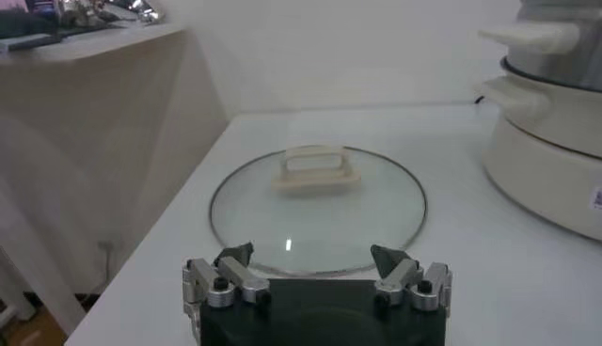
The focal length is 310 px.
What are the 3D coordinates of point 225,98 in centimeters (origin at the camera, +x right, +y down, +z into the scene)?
(-17.8, -17.6, 71.3)

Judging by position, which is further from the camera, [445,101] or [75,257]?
[75,257]

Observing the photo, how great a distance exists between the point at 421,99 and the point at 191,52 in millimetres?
512

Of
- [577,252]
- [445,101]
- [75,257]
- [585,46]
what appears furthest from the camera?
[75,257]

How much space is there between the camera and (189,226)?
392 millimetres

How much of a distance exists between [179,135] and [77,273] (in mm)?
741

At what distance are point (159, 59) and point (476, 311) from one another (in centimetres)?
72.4

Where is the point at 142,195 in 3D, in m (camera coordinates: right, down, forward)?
(-0.456, 0.058, 0.879)

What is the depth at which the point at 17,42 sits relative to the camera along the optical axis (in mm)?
339

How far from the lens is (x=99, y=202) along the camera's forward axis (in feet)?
2.97

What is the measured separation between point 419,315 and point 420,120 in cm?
53.1

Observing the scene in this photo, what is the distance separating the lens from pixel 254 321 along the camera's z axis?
0.13m

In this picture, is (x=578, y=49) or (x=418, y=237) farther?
(x=418, y=237)

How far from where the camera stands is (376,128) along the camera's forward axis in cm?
59.6

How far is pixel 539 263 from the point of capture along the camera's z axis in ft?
0.98

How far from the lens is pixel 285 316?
5.36 inches

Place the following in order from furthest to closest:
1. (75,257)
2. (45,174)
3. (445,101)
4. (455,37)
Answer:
(75,257) → (45,174) → (445,101) → (455,37)

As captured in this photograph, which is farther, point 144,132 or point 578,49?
point 144,132

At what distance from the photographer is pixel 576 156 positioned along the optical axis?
29.3 centimetres

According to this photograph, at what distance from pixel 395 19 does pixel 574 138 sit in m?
0.42

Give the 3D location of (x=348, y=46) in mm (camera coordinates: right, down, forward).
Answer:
(95, -263, 634)

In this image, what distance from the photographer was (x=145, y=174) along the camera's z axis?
841 millimetres

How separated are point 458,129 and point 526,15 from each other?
0.26 m
